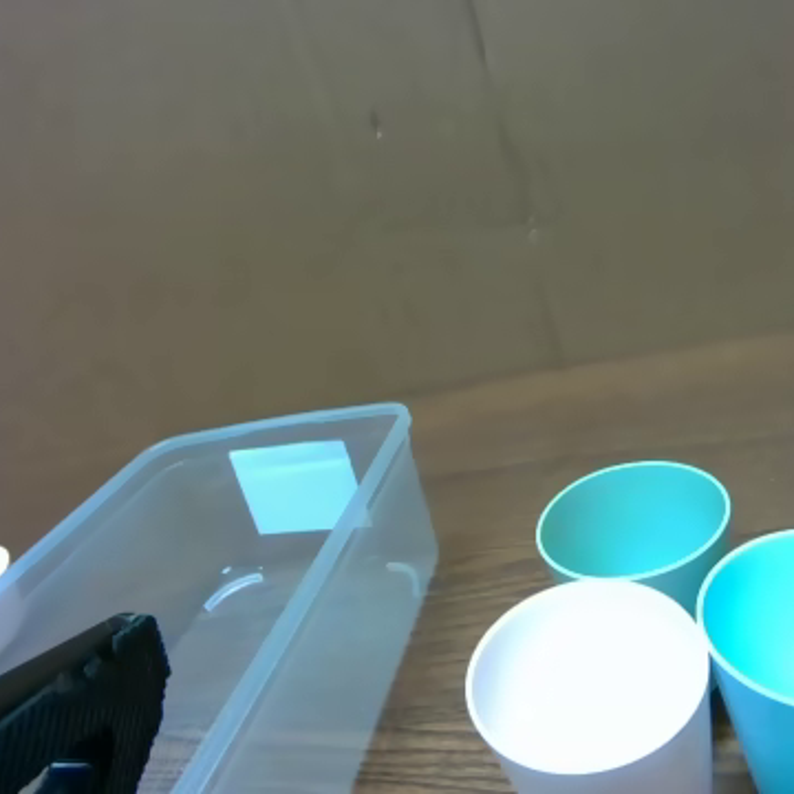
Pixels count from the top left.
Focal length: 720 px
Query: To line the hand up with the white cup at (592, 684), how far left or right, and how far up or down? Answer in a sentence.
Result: In the wrist camera view, aligning the jaws with the white cup at (592, 684) takes a move of 3 centimeters right and 11 centimeters down.
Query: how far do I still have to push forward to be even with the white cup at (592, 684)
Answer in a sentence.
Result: Along the gripper's pointing direction, the white cup at (592, 684) lies ahead of the fingertips by 10 centimeters.
